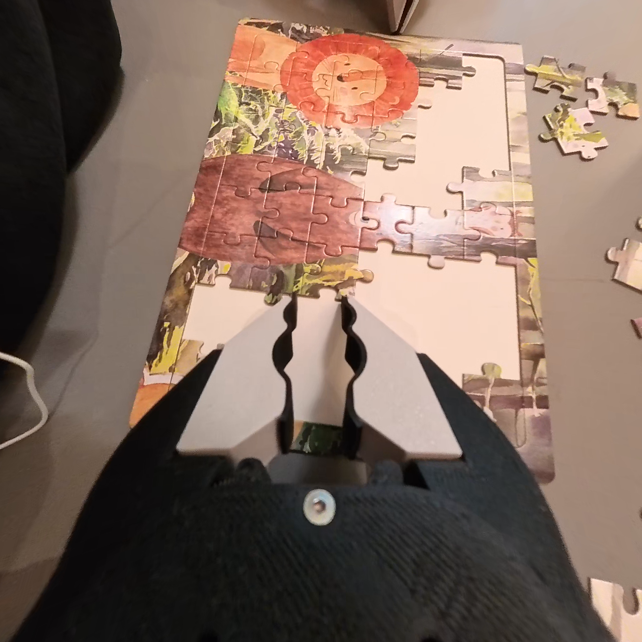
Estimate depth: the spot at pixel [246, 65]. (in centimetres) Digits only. 20
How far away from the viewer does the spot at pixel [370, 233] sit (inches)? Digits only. 7
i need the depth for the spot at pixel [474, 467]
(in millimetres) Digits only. 60
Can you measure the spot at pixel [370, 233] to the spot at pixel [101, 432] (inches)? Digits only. 7
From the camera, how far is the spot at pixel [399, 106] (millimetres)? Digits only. 191
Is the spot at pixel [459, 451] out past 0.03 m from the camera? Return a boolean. true
